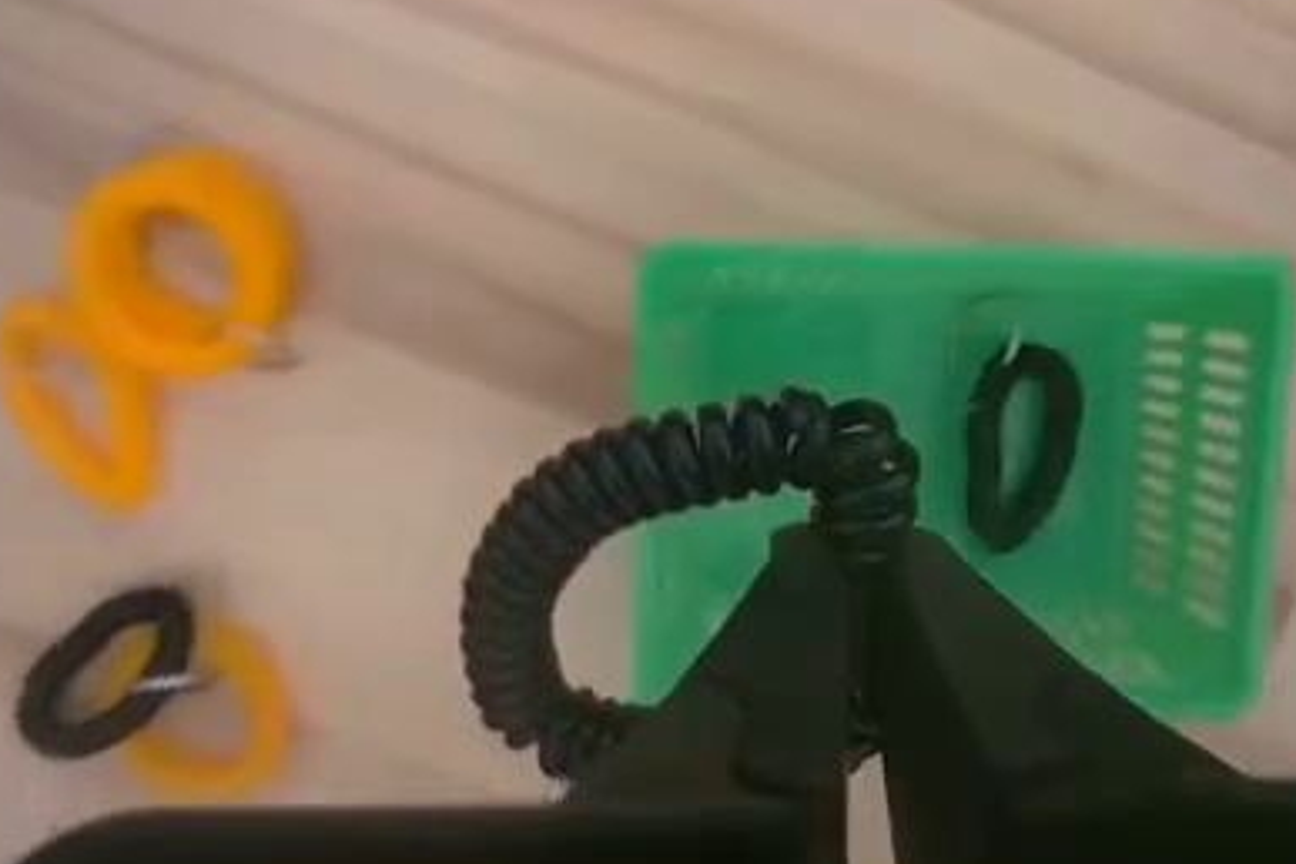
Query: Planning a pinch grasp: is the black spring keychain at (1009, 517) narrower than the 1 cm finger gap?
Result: no
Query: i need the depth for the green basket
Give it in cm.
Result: 30
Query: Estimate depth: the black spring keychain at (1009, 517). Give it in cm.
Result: 30
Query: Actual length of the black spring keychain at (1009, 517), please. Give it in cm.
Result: 6
